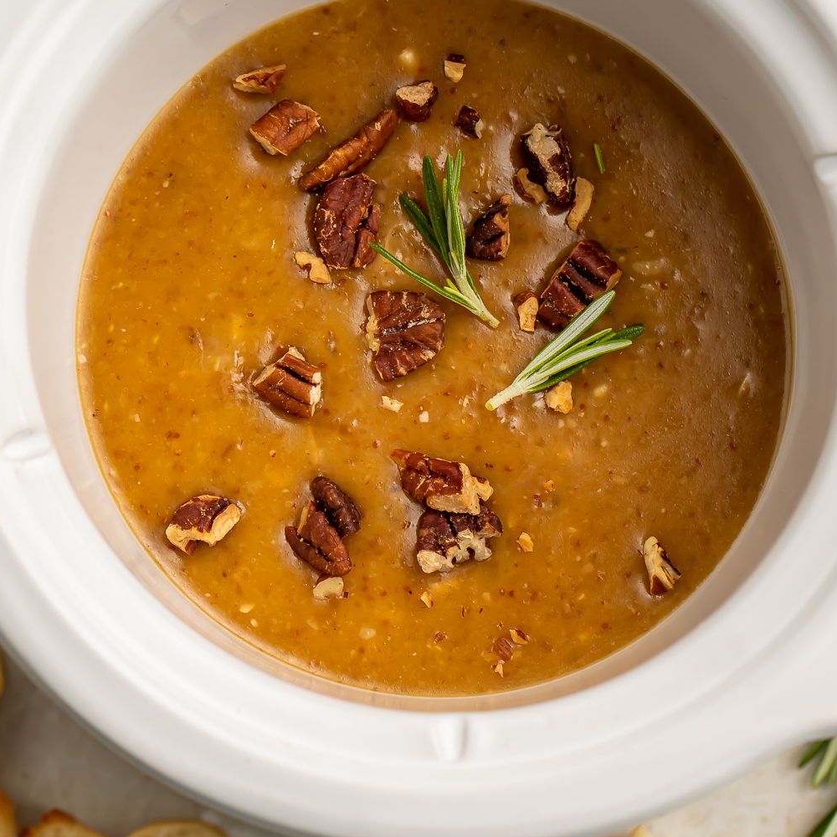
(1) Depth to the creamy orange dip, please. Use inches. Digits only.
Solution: 12.9
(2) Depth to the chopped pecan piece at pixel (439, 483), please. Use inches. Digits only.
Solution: 12.7
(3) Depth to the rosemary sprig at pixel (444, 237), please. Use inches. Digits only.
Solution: 12.7
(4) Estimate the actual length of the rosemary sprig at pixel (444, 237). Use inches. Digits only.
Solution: 1.5
